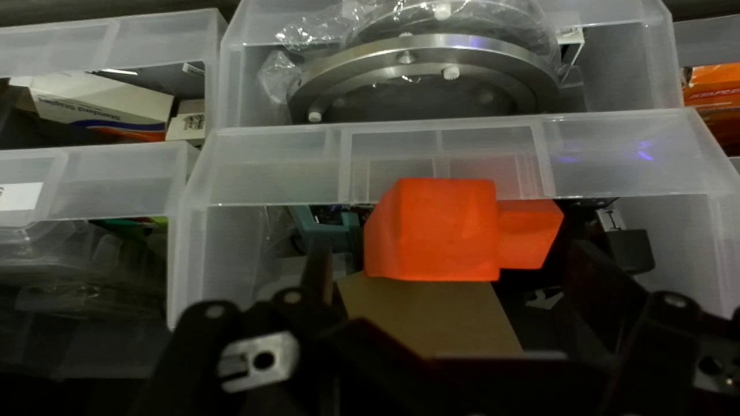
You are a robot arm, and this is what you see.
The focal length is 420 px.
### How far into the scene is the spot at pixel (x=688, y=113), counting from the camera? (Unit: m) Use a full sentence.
The spot at pixel (x=688, y=113) appears at a camera distance of 0.217 metres.

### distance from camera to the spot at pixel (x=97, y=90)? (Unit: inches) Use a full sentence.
The distance from the camera to the spot at pixel (x=97, y=90) is 14.4 inches.

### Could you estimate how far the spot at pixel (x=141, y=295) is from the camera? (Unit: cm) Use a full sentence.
The range from the camera to the spot at pixel (x=141, y=295) is 39.7 centimetres.

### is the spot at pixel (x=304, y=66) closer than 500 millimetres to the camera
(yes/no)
Yes.

